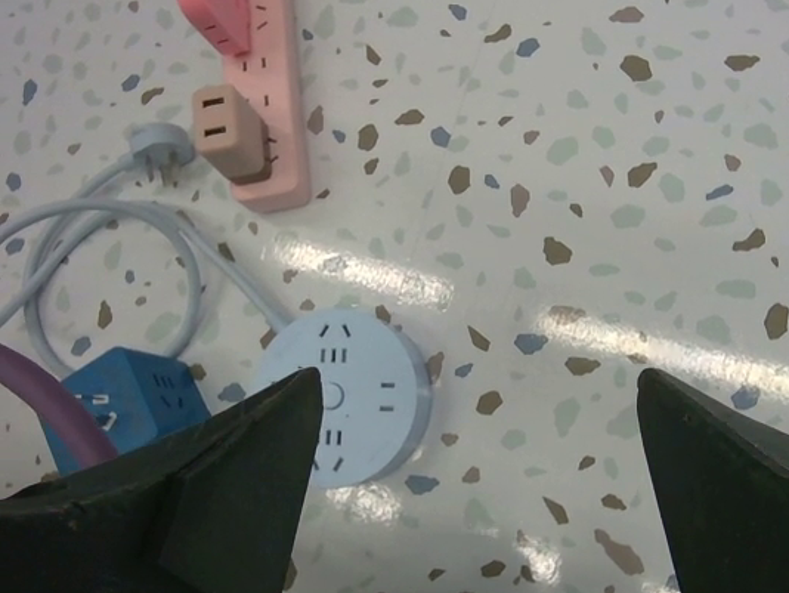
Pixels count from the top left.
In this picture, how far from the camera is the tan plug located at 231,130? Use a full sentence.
From the lens, the tan plug located at 231,130 is about 12.4 inches away.

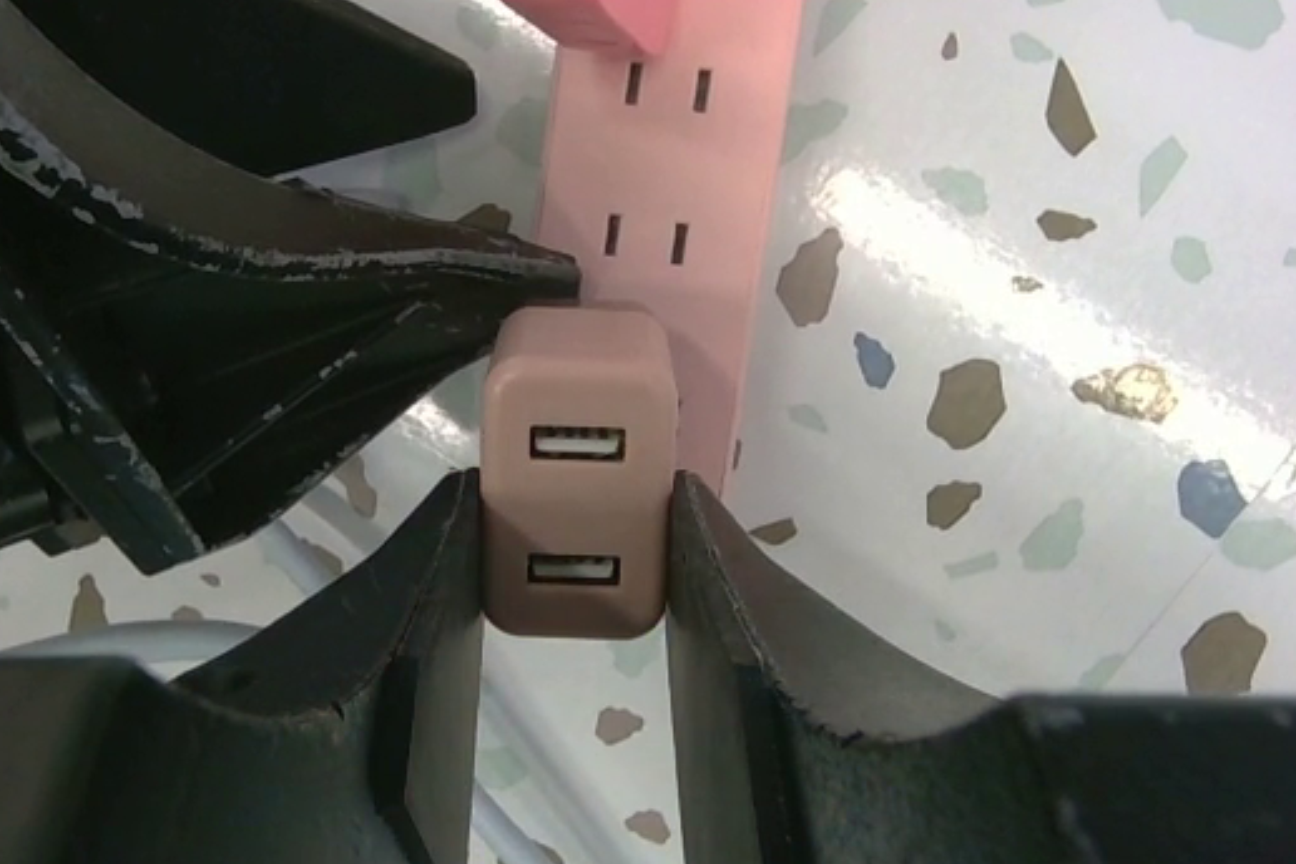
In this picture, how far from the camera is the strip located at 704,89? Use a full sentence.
From the lens, the strip located at 704,89 is about 7.0 inches away.

